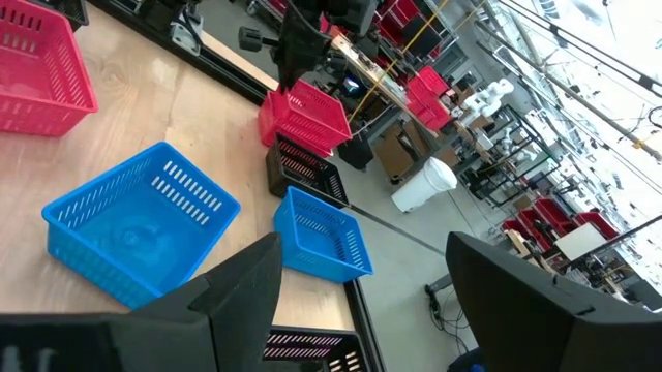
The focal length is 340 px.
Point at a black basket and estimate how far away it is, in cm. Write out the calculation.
Location: (297, 168)
Opposite edges: (266, 159), (348, 200)
Size in pixels = √((348 - 266)² + (200 - 159)²) = 92 px
True size ≈ 16.2 cm
Depth = focal length × true size / size in pixels = 340 × 16.2 / 92 = 59.9 cm
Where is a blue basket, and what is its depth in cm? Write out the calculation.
Location: (139, 223)
Opposite edges: (87, 278), (186, 160)
Size in pixels = √((186 - 87)² + (278 - 160)²) = 154 px
True size ≈ 14.8 cm
Depth = focal length × true size / size in pixels = 340 × 14.8 / 154 = 32.7 cm
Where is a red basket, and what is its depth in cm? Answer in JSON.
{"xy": [308, 119], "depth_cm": 61.3}
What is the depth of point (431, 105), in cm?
293.4
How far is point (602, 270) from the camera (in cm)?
256.6
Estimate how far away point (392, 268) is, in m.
2.51
